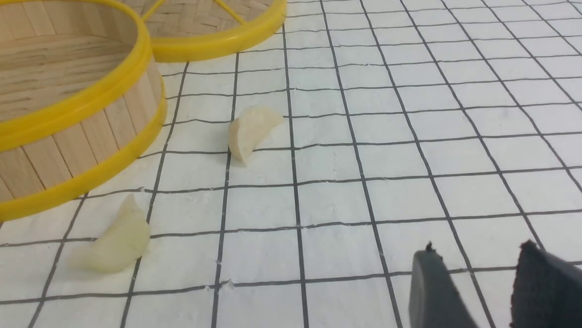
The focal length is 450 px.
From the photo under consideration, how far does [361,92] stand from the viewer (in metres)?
0.40

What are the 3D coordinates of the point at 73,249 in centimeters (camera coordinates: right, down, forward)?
(-13.1, 5.2, 27.4)

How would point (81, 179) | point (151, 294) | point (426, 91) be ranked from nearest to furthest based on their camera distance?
point (151, 294) < point (81, 179) < point (426, 91)

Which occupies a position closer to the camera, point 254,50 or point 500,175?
point 500,175

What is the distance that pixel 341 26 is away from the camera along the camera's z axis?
19.84 inches

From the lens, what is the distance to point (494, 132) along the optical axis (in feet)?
1.14

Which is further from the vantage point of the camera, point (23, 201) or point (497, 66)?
point (497, 66)

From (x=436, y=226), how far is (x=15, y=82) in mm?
350

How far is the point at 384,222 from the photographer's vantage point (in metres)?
0.28

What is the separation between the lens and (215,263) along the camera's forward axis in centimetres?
26.2

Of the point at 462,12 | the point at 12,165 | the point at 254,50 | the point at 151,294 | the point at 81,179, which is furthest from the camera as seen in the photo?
the point at 462,12

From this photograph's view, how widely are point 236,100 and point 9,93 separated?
0.18 metres

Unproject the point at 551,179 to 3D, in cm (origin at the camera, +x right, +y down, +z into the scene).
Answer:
(17.8, 1.1, 30.4)

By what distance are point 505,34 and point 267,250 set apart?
0.37 m

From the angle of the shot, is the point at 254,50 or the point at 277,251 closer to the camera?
the point at 277,251

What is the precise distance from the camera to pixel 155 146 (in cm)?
34.9

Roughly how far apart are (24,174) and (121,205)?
0.195 feet

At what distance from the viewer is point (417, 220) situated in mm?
281

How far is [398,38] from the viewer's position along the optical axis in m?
0.48

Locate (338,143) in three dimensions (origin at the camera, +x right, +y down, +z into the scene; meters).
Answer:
(0.036, -0.016, 0.344)

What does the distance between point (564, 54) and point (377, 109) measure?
0.21 meters

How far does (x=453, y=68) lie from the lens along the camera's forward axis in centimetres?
42.6

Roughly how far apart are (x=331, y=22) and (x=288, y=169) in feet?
0.83
